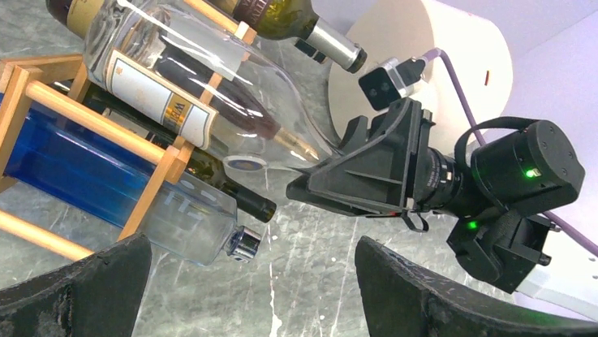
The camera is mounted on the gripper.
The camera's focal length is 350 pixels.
the blue bottle at (65, 162) ahead of fingertips along the gripper's axis (cm) ... 12.2
the rack at (24, 75) range from camera (cm) ... 22.0
gripper lateral delta to the rack at (24, 75) (cm) ... 14.8 to the left
